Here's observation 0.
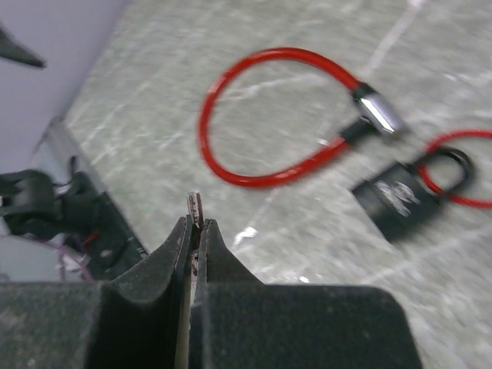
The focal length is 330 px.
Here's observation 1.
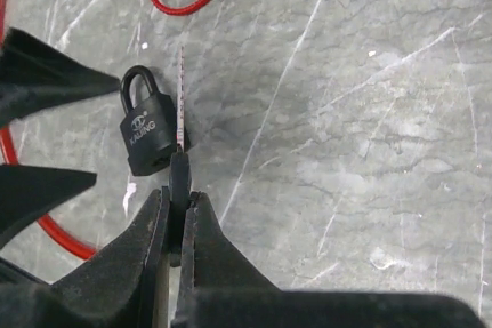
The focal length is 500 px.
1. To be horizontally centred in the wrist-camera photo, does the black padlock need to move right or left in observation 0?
left
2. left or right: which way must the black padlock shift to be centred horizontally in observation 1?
right
